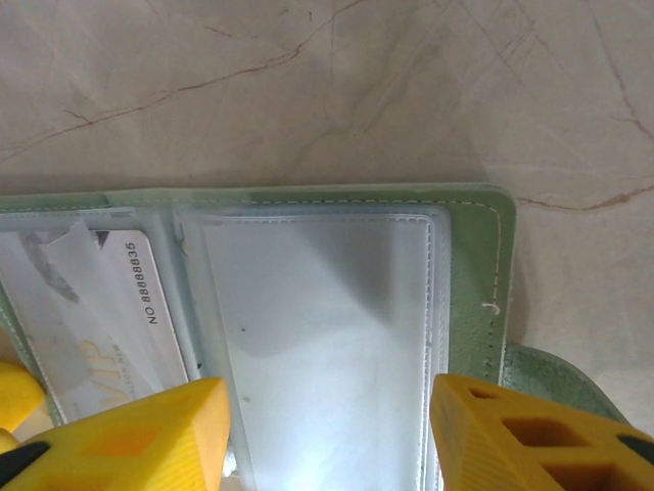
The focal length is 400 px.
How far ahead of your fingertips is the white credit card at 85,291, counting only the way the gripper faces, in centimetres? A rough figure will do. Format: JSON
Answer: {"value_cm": 3}
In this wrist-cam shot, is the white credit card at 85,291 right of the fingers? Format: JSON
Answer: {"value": false}
